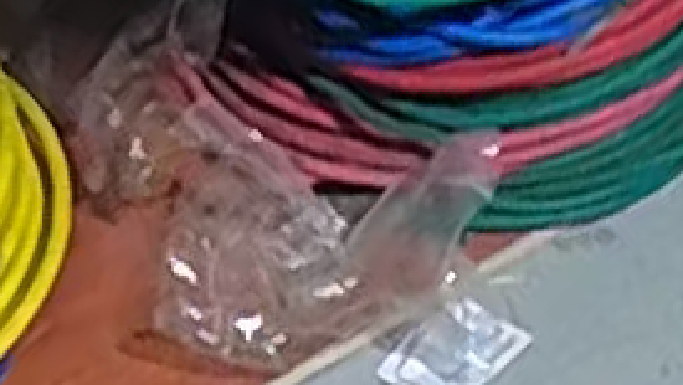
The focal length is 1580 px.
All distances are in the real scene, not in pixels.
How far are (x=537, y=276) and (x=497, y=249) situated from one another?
26mm

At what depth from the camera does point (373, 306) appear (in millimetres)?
803

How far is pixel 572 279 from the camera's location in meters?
0.85

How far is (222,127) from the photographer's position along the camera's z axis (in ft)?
2.60

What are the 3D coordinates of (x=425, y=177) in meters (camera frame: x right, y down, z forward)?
(0.042, -0.007, 0.793)

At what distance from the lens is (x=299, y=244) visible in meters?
0.84

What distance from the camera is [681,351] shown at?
0.81m

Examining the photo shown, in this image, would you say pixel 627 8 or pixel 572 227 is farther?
pixel 572 227

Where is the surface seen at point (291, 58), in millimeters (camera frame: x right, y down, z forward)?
(-26, -71, 845)

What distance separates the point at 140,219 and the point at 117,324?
63 millimetres

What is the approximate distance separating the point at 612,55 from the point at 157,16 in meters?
0.24

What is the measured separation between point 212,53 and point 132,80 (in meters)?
0.04

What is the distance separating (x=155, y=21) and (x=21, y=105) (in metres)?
0.09

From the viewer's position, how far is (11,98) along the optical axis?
30.71 inches

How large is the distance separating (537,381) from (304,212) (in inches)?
5.98

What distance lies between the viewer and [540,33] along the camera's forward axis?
779 millimetres

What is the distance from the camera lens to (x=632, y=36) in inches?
31.30

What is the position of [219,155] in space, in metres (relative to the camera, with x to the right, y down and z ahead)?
(-0.061, -0.018, 0.798)

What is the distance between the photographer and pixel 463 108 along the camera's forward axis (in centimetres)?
81.4
